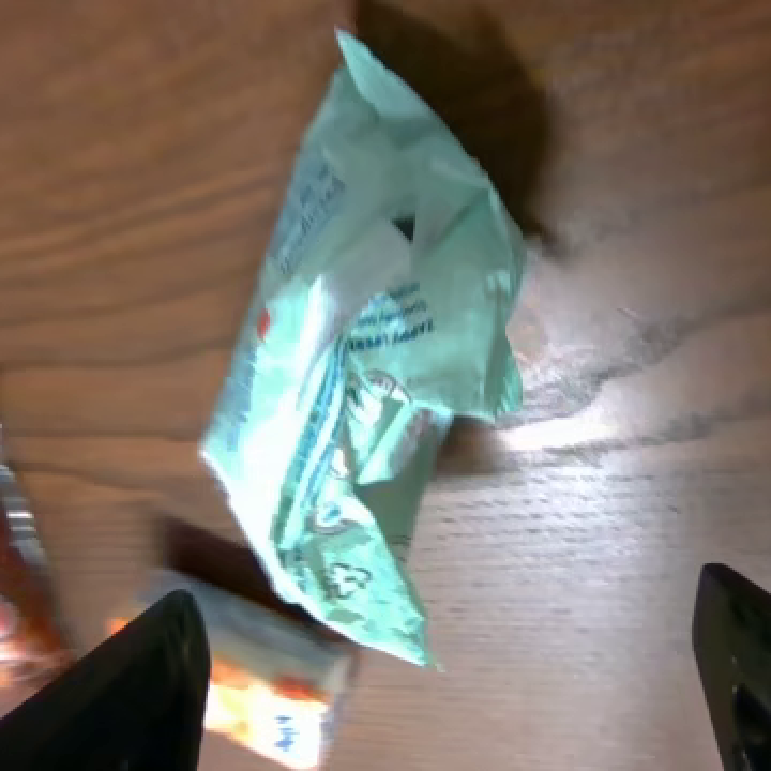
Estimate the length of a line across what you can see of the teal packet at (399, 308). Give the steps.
Real size ~ 9.4 cm
Opposite edges: (301, 605), (455, 139)
Apparent size = sqrt((455 - 301)**2 + (605 - 139)**2) = 491 px
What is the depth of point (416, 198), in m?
0.116
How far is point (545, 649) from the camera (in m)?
0.206
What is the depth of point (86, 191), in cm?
16.9
